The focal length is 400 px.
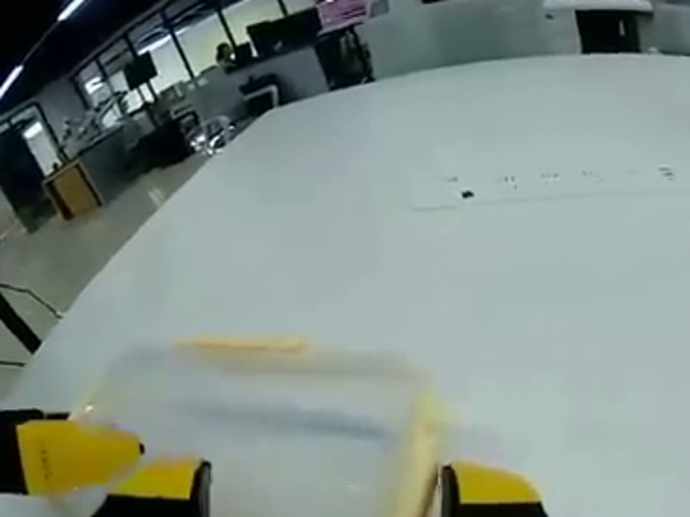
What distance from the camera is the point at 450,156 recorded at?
431 millimetres

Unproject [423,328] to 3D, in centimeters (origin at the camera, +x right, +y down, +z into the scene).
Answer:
(5.0, 4.4, 24.6)

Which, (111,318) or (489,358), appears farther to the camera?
(111,318)

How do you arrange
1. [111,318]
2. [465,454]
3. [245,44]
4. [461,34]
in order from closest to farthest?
1. [465,454]
2. [111,318]
3. [461,34]
4. [245,44]

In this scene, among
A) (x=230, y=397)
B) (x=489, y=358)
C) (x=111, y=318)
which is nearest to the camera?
(x=489, y=358)

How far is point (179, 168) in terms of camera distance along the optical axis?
416.2 centimetres

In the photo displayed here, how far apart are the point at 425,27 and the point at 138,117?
197.66 inches

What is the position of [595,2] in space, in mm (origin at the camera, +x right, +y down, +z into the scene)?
(1824, -1847, 1976)

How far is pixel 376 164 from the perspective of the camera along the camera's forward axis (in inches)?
18.75

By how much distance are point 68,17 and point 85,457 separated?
5.77 metres

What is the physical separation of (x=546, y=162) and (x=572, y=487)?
1.041ft

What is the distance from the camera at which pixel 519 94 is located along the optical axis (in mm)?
546

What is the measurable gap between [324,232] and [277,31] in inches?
184.52

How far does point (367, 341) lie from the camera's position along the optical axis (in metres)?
0.25

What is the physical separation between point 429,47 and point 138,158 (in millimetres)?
4830

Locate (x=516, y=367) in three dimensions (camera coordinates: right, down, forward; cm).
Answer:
(9.5, 5.9, 19.9)

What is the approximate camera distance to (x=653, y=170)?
293 millimetres

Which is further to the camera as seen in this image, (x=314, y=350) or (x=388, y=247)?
(x=388, y=247)

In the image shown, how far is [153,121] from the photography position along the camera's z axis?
4.60 metres

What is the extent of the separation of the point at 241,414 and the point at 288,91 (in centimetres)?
417.8

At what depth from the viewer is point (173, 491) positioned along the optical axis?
79 mm

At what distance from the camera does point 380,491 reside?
0.15 m

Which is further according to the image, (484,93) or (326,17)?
(326,17)
